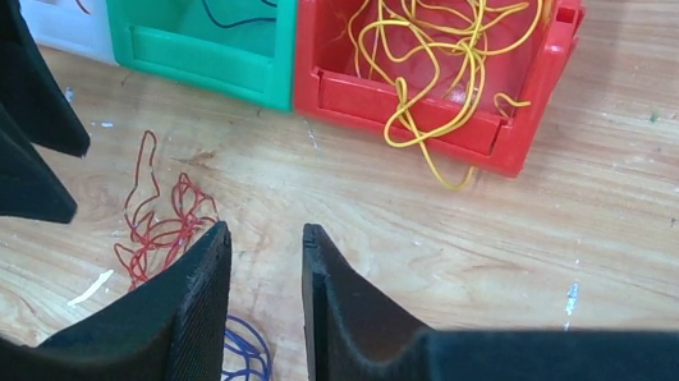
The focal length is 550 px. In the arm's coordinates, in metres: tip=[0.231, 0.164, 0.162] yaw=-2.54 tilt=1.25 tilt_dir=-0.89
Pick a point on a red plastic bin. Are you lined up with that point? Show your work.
Red plastic bin: pixel (338, 97)
Where the gripper would land if lowered vertically: (351, 306)
Offset right in the image ≈ 0.004 m
Offset up in the image ≈ 0.099 m
Image right, in the arm's axes = (cos(yaw), sin(yaw)) = (cos(-2.54), sin(-2.54)) = (-0.824, -0.566)
Image up, in the arm's axes = (-sin(yaw), cos(yaw)) = (0.566, -0.824)
Move = offset right · image right + offset up · image up = 0.004 · (-0.824, -0.566) + 0.099 · (0.566, -0.824) = (0.053, -0.084) m
New position = tip + move = (0.231, 0.164) + (0.053, -0.084) = (0.284, 0.080) m
Length of the move = √(0.053² + (-0.084)²) = 0.099 m
Lined up (within 0.02 m)? 0.099 ≥ 0.02, so no
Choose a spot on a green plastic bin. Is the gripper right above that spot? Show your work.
Green plastic bin: pixel (233, 60)
Where the gripper would land if lowered vertically: (351, 306)
Offset right in the image ≈ -0.053 m
Offset up in the image ≈ 0.128 m
Image right, in the arm's axes = (cos(yaw), sin(yaw)) = (cos(-2.54), sin(-2.54)) = (-0.824, -0.566)
Image up, in the arm's axes = (-sin(yaw), cos(yaw)) = (0.566, -0.824)
Move = offset right · image right + offset up · image up = -0.053 · (-0.824, -0.566) + 0.128 · (0.566, -0.824) = (0.116, -0.075) m
New position = tip + move = (0.231, 0.164) + (0.116, -0.075) = (0.347, 0.089) m
Length of the move = √(0.116² + (-0.075)²) = 0.138 m
Lined up (within 0.02 m)? 0.138 ≥ 0.02, so no
